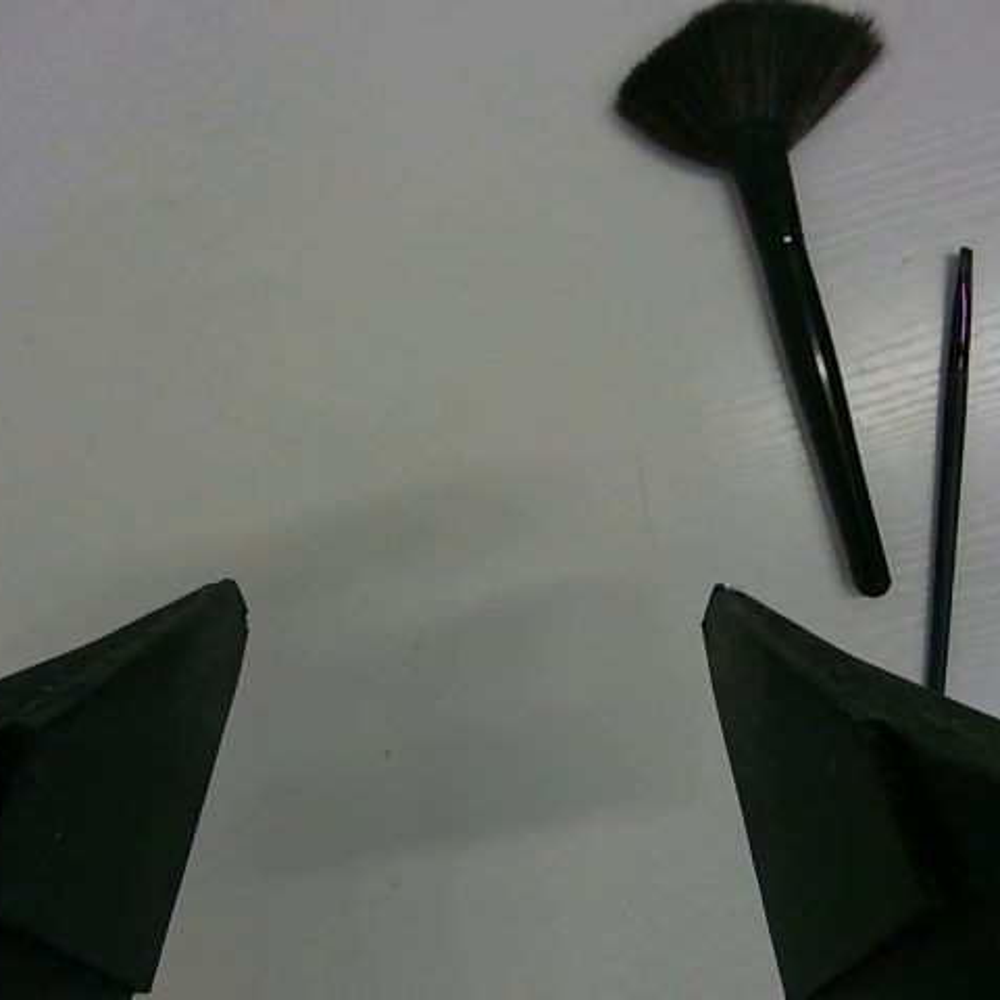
### To tow the black fan brush seen at (753, 84) farther from the thin black stick seen at (951, 459), which way should the robot drag it, left or right?
left

### Does moving the black fan brush seen at (753, 84) a short way to the left in the image take it farther from the thin black stick seen at (951, 459)?
yes

### Working up from the photo's lower edge, would the black fan brush seen at (753, 84) be met sooner than the thin black stick seen at (951, 459)?
no

### With y growing downward, would a filter keeping objects whose y is smaller than the y of the thin black stick seen at (951, 459) keep the black fan brush seen at (753, 84)?
yes

